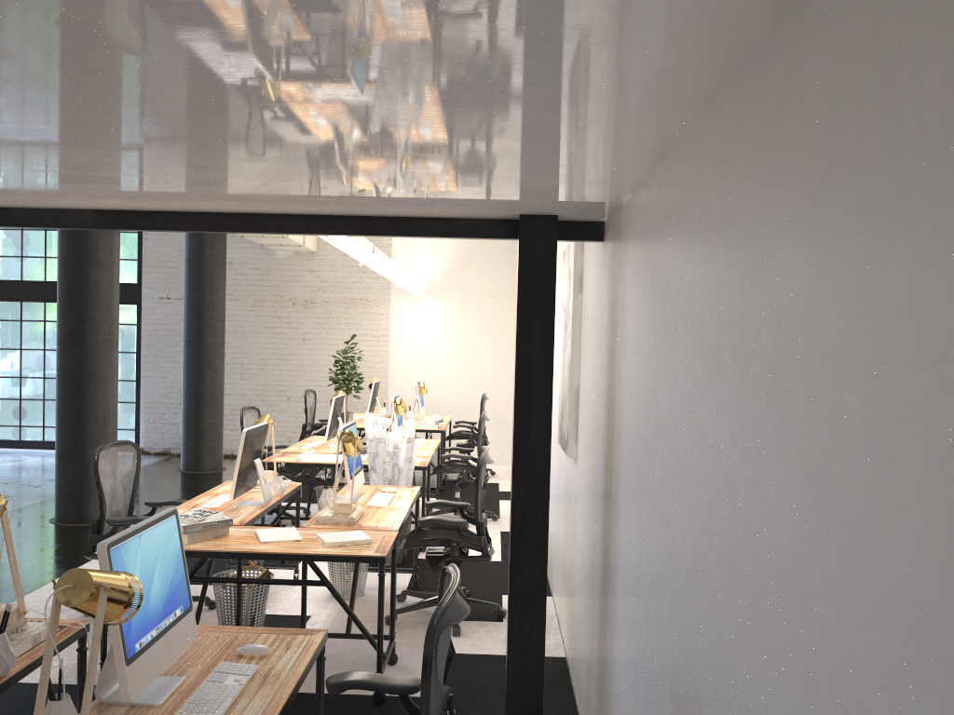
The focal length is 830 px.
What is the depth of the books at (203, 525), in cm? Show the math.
Edge pixels: (180, 524), (232, 523)
Physical span ≈ 26.4 cm
Span in pixels = √((232 − 180)² + (524 − 523)²) = 52 px
Distance from the camera = focal length × physical span ÷ span in pixels = 830 × 26.4 ÷ 52 = 421.4 cm
